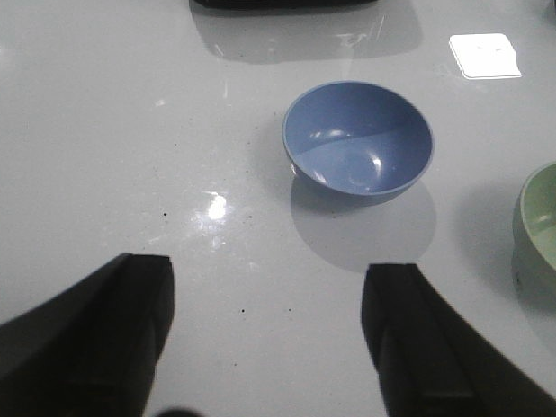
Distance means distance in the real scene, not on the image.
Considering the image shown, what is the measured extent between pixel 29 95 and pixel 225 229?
276 mm

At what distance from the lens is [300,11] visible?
1.866 feet

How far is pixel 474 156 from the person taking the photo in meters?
0.449

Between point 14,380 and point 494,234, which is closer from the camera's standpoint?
point 14,380

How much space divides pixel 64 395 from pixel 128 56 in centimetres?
50.7

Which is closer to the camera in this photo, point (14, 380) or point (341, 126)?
point (14, 380)

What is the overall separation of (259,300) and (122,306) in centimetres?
27.6

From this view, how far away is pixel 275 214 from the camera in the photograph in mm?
407

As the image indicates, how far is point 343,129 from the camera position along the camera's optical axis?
0.448 meters

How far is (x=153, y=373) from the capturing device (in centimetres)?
10.1

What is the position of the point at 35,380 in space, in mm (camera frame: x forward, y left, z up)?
(70, 37, -26)

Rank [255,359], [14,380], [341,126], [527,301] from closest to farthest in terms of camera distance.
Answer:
[14,380] < [255,359] < [527,301] < [341,126]

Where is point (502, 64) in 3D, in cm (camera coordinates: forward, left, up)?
(52.3, -26.7, 17.2)

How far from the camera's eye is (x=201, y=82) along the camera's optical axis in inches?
19.49

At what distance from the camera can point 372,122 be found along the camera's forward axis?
0.442 metres

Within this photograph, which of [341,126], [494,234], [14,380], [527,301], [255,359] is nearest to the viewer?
[14,380]

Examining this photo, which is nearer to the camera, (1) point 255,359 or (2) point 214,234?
(1) point 255,359

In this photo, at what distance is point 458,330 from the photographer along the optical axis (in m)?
0.088

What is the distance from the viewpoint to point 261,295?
0.366m

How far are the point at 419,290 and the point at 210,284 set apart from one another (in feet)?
0.941

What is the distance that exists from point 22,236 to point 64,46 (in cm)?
25.7

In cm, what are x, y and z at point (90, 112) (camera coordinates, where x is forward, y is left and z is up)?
(46.5, 19.9, 10.2)

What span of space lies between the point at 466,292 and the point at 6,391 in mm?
367
